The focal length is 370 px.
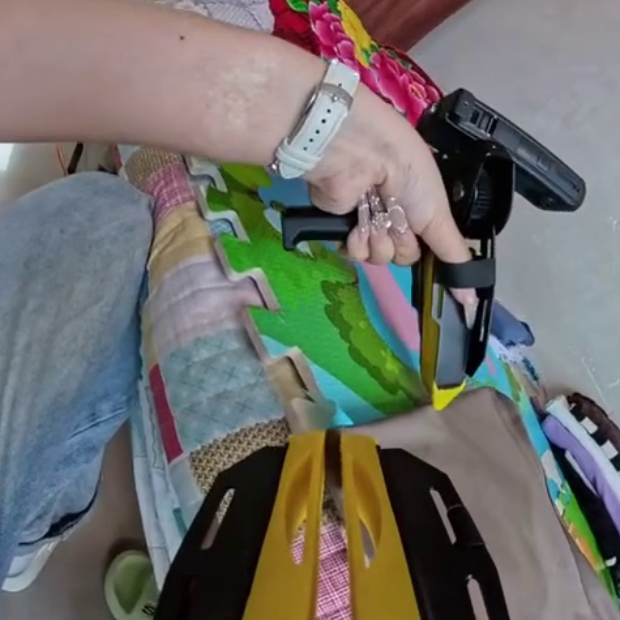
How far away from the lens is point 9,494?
0.260m

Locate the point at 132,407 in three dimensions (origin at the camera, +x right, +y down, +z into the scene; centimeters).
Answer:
(-26.0, 12.7, 48.9)

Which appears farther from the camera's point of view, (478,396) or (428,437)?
(478,396)

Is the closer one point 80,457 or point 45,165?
point 80,457

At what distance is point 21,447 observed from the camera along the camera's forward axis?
28.3 centimetres

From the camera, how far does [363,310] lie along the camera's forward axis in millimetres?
489

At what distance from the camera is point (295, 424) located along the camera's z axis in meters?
0.276

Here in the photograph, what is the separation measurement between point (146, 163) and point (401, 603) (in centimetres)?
63.7

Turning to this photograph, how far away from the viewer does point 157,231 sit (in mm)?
465

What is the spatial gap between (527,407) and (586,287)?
0.708 meters

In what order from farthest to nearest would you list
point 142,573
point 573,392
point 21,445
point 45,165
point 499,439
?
point 45,165, point 573,392, point 142,573, point 499,439, point 21,445

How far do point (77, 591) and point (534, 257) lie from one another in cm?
190.3

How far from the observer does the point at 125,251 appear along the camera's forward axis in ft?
1.375

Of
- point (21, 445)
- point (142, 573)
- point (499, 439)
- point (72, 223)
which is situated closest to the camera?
point (21, 445)

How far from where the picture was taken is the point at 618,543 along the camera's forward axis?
0.640m

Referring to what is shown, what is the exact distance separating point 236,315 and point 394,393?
0.616 feet

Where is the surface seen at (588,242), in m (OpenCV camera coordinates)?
(1.088, -0.358, 1.266)

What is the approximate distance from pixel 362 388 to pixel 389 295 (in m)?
0.275

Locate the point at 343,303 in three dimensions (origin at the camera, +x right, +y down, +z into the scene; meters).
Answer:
(0.042, -0.009, 0.466)

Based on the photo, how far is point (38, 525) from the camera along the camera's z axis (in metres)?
0.485

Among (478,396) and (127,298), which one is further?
(478,396)

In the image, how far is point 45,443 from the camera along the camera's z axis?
12.67 inches
